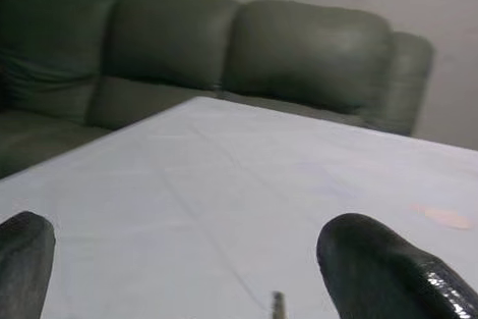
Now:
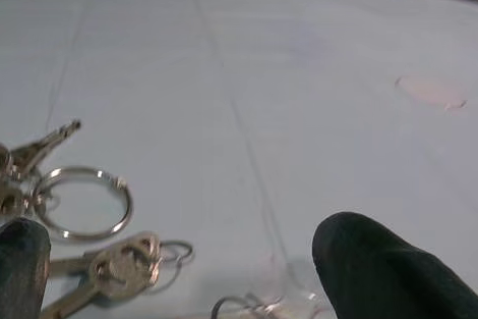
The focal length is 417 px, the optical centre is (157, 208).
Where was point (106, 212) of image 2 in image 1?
out of view
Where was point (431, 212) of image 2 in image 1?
out of view
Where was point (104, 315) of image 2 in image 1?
out of view
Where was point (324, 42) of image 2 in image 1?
[340, 176]
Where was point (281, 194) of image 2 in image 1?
out of view
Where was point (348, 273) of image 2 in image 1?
on the gripper
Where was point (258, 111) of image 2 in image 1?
hidden
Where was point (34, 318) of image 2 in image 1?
on the gripper
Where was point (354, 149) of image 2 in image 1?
[454, 266]
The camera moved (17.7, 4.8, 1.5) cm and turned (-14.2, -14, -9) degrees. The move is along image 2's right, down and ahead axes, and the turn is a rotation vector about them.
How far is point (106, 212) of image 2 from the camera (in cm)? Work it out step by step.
In image 1: out of view, so can't triangulate
Depth by eye ≈ 17.7 cm
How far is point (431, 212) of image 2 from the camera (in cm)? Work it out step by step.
In image 1: out of view, so can't triangulate
Depth by eye ≈ 20.7 cm
